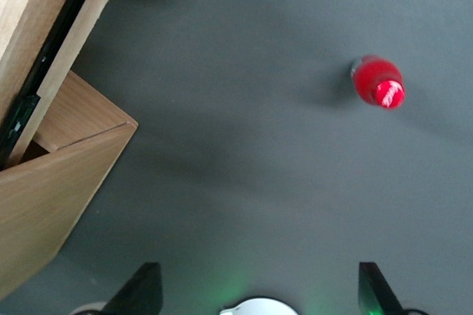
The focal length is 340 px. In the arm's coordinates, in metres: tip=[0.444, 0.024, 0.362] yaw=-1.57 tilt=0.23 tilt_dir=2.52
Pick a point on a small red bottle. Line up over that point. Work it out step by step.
Small red bottle: at (379, 86)
Where the gripper would land: (305, 111)
Gap right in the picture ≈ 0.079 m
Gap up in the picture ≈ 0.060 m
Picture right, in the arm's axes = (cos(yaw), sin(yaw)) = (cos(-1.57), sin(-1.57)) = (0.001, -1.000)
Picture up, in the arm's axes = (-sin(yaw), cos(yaw)) = (1.000, 0.001)
Move = gap right × picture right + gap up × picture up = 0.079 × (0.001, -1.000) + 0.060 × (1.000, 0.001) = (0.060, -0.079) m
Goal = tip + move = (0.444, 0.024) + (0.060, -0.079) = (0.504, -0.055) m
Distance to move = √(0.060² + (-0.079)²) = 0.099 m
Lined up before moving (within 0.02 m)? 0.099 ≥ 0.02, so no
